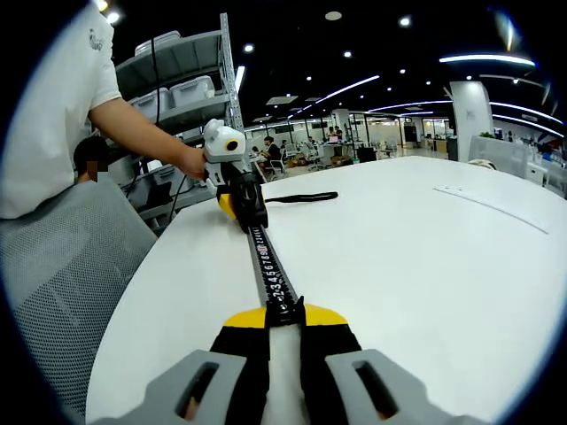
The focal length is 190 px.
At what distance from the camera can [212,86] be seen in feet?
3.27

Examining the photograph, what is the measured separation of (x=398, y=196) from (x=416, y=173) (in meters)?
0.26

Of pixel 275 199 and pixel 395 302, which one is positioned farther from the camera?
pixel 275 199

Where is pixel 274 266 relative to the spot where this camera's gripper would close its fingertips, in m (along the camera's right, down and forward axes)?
(-0.015, -0.018, 0.047)

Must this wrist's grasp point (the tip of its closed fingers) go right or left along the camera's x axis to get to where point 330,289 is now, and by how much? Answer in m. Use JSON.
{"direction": "right", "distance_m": 0.032}

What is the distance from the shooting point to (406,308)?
4.04 inches

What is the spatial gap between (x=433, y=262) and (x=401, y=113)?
702.9cm

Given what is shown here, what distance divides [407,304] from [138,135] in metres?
0.51

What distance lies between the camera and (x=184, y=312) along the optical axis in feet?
0.45

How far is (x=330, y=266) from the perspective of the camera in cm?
17.1

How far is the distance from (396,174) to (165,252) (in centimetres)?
58.9

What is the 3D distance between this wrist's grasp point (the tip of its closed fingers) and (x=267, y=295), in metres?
0.02

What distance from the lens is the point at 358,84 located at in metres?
3.87

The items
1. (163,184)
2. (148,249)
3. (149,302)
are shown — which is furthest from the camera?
(163,184)

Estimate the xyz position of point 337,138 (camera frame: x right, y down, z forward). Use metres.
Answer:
(1.502, -2.340, 4.942)

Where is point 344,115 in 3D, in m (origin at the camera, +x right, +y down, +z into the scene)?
(1.832, -3.277, 5.078)

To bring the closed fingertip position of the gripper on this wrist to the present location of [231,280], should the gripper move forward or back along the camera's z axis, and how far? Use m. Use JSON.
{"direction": "forward", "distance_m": 0.052}

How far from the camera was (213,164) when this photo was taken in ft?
1.11

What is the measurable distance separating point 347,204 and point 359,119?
612.4cm

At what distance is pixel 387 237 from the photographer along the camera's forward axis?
193 millimetres

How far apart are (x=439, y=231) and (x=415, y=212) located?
64 mm

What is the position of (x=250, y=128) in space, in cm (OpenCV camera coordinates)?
(-110.9, -279.6, 525.3)

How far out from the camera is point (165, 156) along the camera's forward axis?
333mm

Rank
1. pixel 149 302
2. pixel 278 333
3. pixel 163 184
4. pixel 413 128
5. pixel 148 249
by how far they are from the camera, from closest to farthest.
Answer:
pixel 278 333, pixel 149 302, pixel 148 249, pixel 163 184, pixel 413 128

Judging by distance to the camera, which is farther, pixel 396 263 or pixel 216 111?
pixel 216 111

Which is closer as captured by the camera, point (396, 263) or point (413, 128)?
point (396, 263)

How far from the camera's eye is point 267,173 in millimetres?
4586
